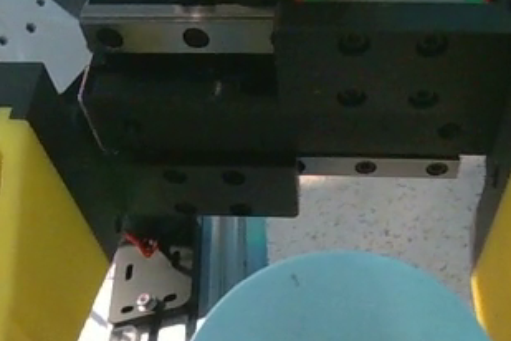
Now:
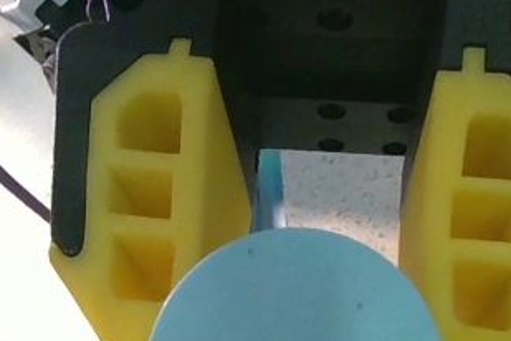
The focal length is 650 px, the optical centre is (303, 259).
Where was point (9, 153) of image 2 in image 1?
hidden
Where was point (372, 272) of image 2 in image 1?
moved
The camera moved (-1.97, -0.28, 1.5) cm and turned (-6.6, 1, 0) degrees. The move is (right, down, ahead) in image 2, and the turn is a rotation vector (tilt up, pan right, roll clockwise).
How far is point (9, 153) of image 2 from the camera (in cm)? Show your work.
Match in image 1: hidden, so can't triangulate
Depth by eye: about 57.1 cm
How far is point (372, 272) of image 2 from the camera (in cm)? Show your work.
Match in image 1: it moved, so can't triangulate
Depth by eye: about 8.4 cm
